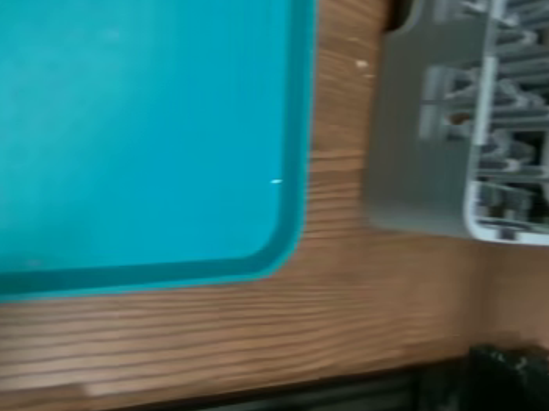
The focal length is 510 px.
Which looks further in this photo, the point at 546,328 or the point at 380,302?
the point at 546,328

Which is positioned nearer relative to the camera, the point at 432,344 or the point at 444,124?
the point at 444,124

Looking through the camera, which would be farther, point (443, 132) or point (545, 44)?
point (545, 44)

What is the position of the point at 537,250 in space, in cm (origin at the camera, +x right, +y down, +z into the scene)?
(30.7, 5.2, 63.3)

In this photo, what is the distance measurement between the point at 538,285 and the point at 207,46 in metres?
0.505

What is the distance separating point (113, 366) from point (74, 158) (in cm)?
14.5

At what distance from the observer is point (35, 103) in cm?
29.4

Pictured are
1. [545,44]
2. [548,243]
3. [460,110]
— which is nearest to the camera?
[460,110]

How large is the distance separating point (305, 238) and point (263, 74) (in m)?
0.139

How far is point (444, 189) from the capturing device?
40.5cm

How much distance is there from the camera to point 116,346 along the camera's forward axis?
1.127 feet

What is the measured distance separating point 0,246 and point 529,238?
1.278 feet

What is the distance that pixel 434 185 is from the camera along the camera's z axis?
412 mm

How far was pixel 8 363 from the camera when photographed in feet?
0.995

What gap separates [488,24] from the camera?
0.388 metres

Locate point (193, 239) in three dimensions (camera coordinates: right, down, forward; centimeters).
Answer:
(-6.0, 2.5, 36.7)

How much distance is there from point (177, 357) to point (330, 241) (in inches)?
6.38

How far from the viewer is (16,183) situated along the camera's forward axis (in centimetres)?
29.2

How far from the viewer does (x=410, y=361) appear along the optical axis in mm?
520

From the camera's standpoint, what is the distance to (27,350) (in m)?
0.309

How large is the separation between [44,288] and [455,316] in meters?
0.421

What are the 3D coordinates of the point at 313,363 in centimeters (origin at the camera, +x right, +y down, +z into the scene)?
(3.2, 13.5, 44.9)

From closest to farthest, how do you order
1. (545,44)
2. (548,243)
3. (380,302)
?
(548,243) → (380,302) → (545,44)
